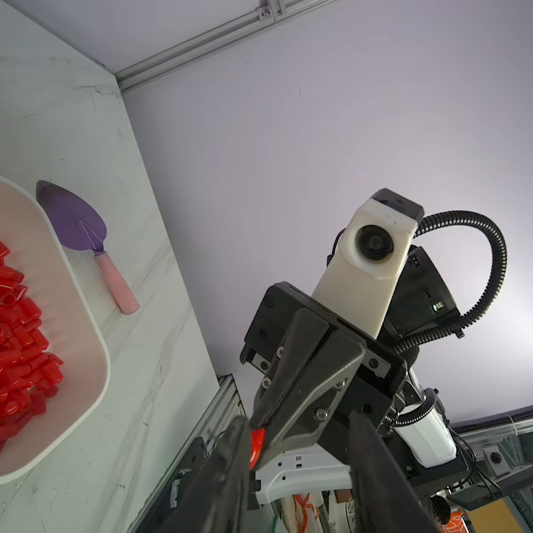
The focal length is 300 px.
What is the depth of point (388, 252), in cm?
16.5
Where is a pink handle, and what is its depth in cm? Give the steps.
Pixel: (121, 291)
Endpoints: (101, 253), (132, 312)
Span in the image = sqrt((132 - 101)^2 + (312 - 253)^2) = 67 px
Real span: about 10.0 cm
Depth = focal length * real span / span in the image = 300 * 10.0 / 67 = 44.8 cm
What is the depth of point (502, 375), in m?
0.73
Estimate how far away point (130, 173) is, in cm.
61.9
